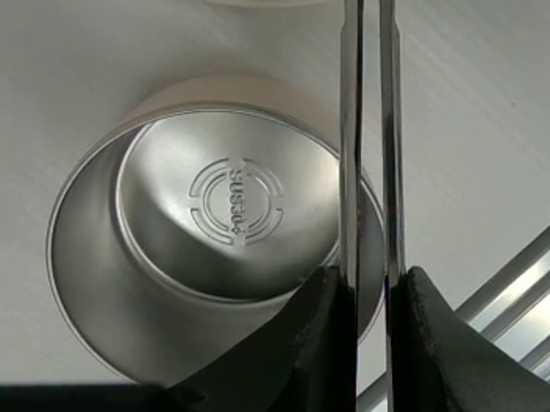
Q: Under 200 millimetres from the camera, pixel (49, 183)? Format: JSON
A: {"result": false}
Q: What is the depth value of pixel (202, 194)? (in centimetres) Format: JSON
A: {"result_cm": 26.7}
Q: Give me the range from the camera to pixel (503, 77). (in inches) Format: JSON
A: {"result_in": 9.8}
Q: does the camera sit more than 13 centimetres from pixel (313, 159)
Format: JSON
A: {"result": true}
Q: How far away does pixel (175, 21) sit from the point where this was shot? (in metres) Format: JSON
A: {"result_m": 0.245}
